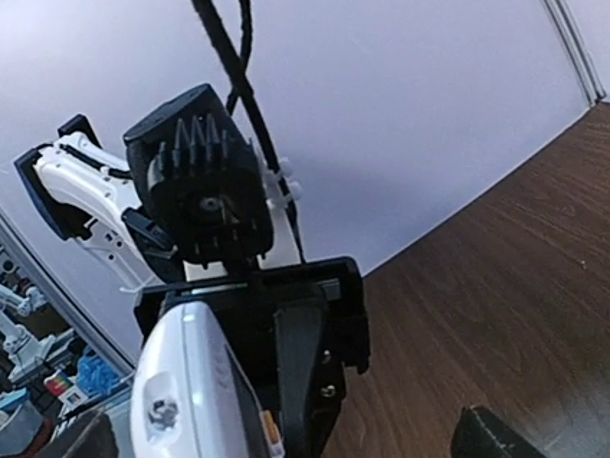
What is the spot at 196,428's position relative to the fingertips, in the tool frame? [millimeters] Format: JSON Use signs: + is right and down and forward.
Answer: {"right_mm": -14, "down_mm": -25, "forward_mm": -16}
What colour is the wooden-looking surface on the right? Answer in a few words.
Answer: Dark brown
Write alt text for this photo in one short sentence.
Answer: A black and white robot arm with a gripper reaches over a wood-grain surface beside a pale wall.
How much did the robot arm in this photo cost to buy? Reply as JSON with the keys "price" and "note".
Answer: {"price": null, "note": "The photo doesn't show what the robot arm cost, so I can't tell."}
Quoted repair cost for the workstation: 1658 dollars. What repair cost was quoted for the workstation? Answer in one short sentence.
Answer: The quoted repair cost was 1658 dollars.
